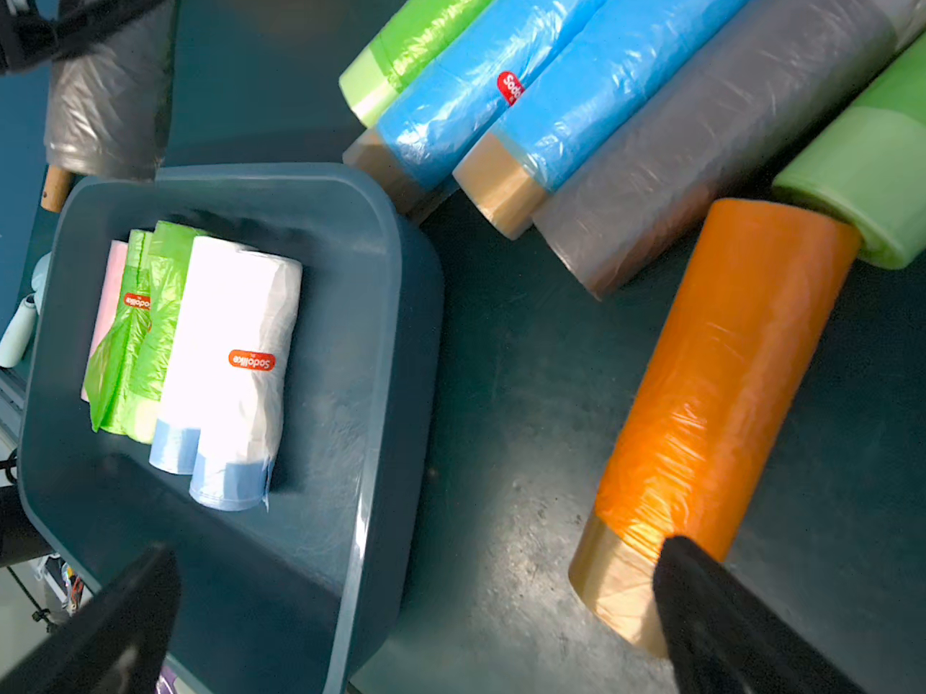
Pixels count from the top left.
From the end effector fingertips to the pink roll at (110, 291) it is 392 millimeters.
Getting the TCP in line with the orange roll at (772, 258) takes 118 millimeters to the right and 30 millimeters up.
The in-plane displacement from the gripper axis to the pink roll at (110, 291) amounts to 241 millimeters to the left and 80 millimeters down.
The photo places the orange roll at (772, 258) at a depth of 158 millimeters.
